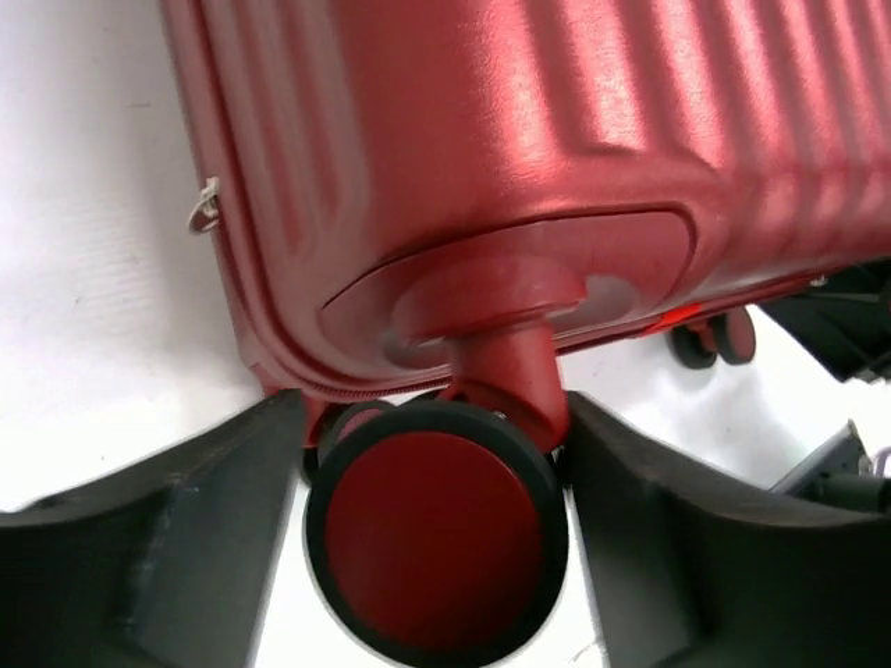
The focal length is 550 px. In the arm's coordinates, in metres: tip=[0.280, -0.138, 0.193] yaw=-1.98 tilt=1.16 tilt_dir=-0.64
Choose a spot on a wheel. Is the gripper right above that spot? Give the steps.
Wheel: at (436, 543)
Spot straight below the gripper: (428, 401)
Offset right in the image ≈ -0.012 m
Offset up in the image ≈ -0.032 m
Image right, in the arm's axes = (cos(yaw), sin(yaw)) = (cos(-1.98), sin(-1.98)) = (-0.398, -0.917)
Image up, in the arm's axes = (-sin(yaw), cos(yaw)) = (0.917, -0.398)
Move = offset right * image right + offset up * image up = -0.012 * (-0.398, -0.917) + (-0.032) * (0.917, -0.398) = (-0.025, 0.024) m
Goal = tip + move = (0.280, -0.138) + (-0.025, 0.024) = (0.255, -0.114) m
Length of the move = sqrt((-0.025)^2 + 0.024^2) = 0.035 m
Lined up (within 0.02 m)? 0.035 >= 0.02, so no
